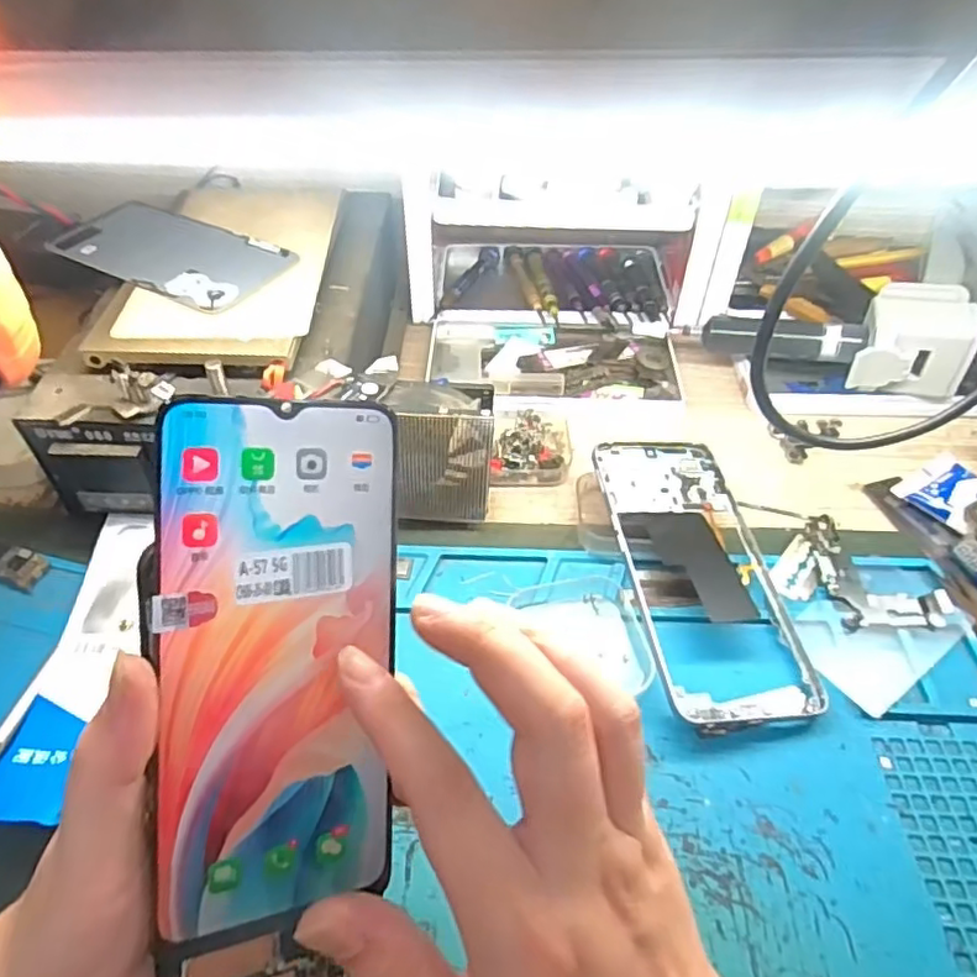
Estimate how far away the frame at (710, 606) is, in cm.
36.4
